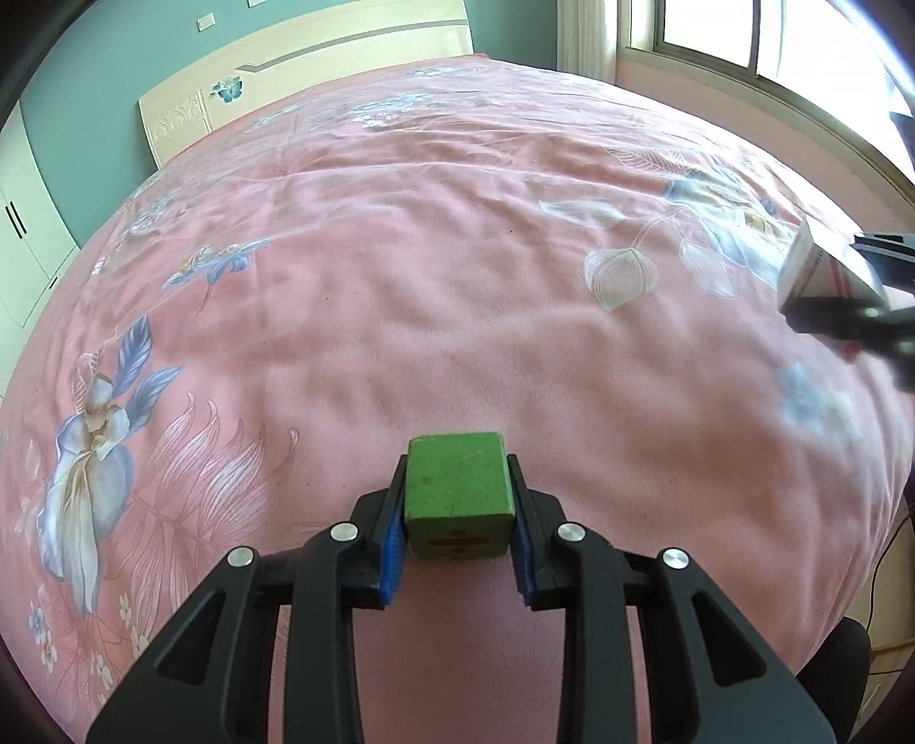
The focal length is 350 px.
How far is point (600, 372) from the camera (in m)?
0.15
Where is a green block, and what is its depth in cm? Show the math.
Position in the image: (458, 505)
Opposite edges: (405, 499), (511, 493)
Size in the image = √((511 - 405)² + (499 - 493)²) = 106 px
True size ≈ 2.9 cm
Distance = focal length × true size / size in the image = 350 × 2.9 / 106 = 9.6 cm
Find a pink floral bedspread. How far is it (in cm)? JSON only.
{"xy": [548, 259], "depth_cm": 19.6}
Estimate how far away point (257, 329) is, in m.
0.19
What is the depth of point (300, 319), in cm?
18.7
